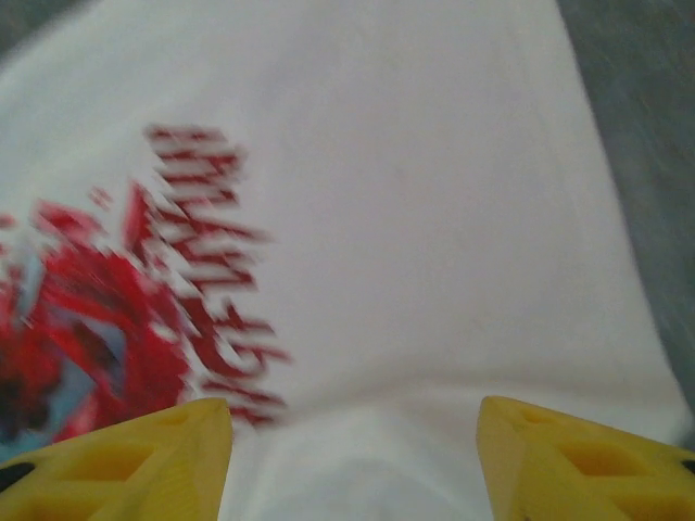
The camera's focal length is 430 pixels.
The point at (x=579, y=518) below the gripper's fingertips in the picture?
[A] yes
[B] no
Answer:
A
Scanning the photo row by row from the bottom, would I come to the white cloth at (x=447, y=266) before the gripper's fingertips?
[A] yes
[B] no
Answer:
B
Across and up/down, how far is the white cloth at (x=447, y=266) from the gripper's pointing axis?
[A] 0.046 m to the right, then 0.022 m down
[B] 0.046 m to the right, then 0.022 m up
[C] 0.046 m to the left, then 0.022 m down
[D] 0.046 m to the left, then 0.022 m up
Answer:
A
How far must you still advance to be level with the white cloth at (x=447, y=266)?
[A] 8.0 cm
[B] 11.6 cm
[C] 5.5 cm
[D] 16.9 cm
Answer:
B
